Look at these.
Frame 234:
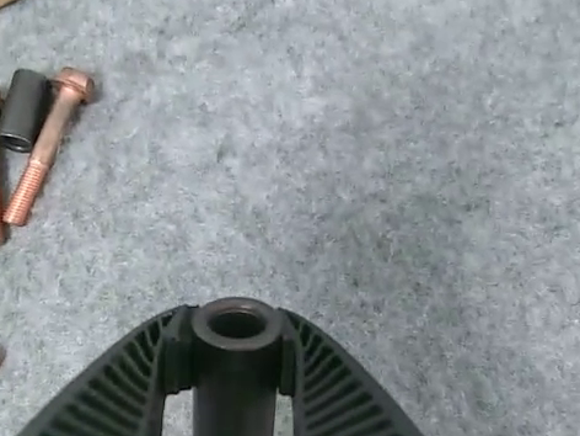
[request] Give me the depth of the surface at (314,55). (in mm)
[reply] 265
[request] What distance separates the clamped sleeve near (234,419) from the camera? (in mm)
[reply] 123
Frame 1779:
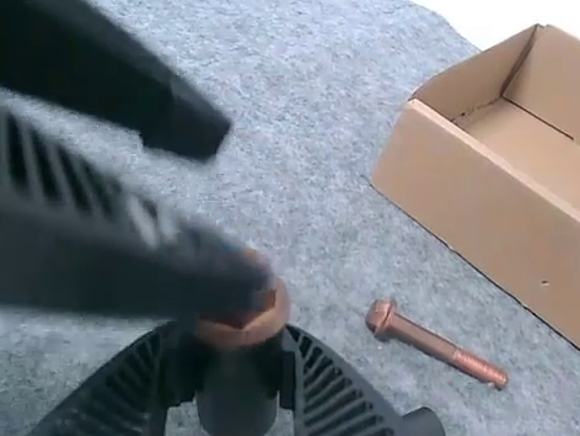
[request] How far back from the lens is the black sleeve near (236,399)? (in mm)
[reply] 120
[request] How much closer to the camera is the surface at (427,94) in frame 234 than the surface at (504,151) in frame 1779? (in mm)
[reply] 162
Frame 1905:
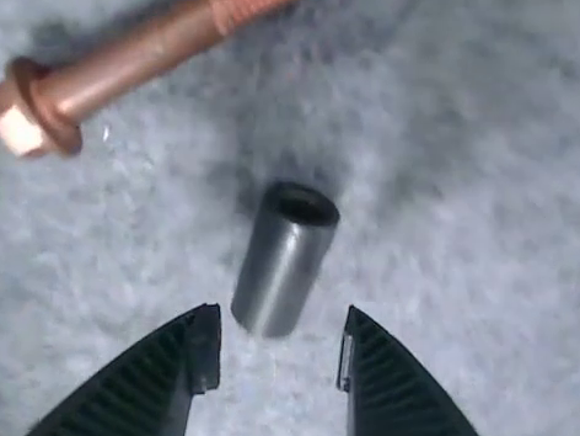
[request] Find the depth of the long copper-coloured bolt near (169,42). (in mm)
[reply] 102
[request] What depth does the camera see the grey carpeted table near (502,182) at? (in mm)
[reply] 138
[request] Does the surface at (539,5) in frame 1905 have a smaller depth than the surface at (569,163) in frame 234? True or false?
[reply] True.
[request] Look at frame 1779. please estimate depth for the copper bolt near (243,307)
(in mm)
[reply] 106
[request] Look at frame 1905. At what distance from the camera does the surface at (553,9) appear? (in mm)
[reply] 117
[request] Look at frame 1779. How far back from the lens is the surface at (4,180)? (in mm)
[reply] 66
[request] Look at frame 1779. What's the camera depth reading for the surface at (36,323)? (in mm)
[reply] 251
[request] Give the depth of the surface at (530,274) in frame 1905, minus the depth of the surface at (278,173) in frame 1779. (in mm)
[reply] -196
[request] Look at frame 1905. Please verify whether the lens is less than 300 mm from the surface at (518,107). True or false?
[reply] True.
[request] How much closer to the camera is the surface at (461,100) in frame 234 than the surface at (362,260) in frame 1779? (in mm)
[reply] 66
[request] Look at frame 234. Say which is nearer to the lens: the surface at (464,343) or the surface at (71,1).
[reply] surface at (464,343)
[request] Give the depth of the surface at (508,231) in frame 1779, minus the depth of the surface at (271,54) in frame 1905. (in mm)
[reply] 194
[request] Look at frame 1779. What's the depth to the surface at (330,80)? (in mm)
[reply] 430
